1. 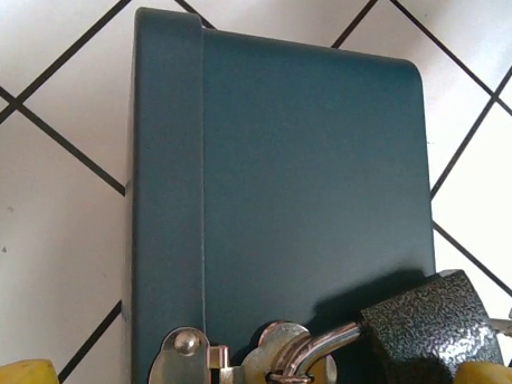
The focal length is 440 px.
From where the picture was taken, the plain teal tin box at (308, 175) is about 10.4 cm away.
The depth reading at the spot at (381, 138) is 11.3 cm.
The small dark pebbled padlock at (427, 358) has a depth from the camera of 9.0 cm.
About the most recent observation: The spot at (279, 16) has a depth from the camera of 26.0 cm.
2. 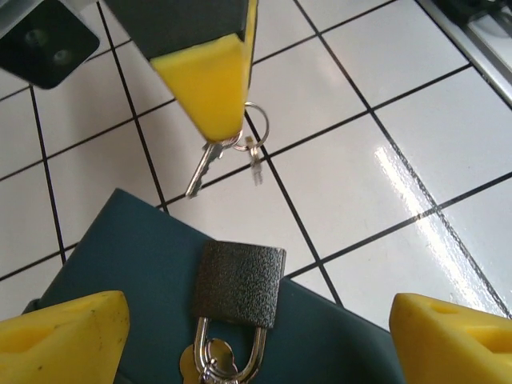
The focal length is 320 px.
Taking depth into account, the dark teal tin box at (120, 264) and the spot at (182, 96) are 7.4 cm apart.
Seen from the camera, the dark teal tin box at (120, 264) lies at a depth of 13.3 cm.
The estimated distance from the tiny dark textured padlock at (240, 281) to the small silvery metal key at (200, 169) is 4.7 cm.
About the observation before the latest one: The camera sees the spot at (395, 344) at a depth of 8.9 cm.
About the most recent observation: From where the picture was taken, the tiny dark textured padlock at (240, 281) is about 11.3 cm away.
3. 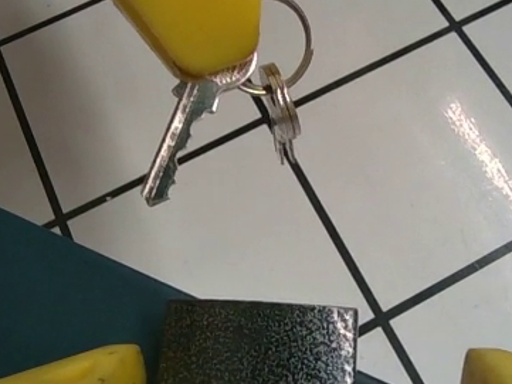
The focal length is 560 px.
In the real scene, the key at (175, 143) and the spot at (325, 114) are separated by 15.8 cm, point to point.
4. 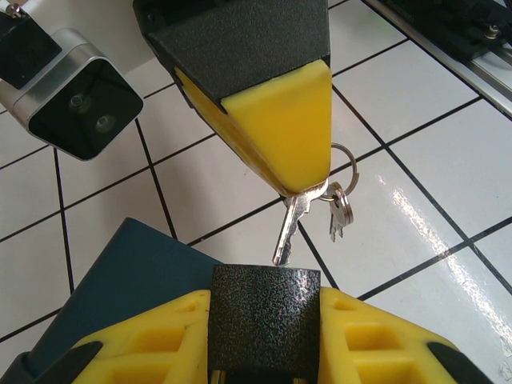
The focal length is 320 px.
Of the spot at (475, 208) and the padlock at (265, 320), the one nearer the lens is the padlock at (265, 320).
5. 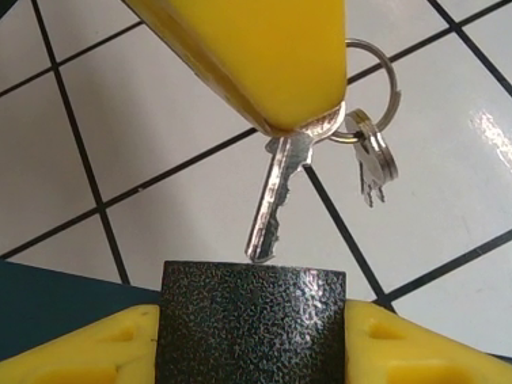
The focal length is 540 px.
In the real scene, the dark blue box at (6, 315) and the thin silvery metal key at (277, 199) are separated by 6.7 cm, point to point.
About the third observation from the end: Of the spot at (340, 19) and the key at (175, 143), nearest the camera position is the key at (175, 143).
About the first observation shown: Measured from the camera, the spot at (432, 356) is 9.0 cm away.
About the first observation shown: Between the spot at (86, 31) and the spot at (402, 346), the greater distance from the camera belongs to the spot at (86, 31).
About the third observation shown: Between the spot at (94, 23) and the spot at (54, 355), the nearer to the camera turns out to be the spot at (54, 355).
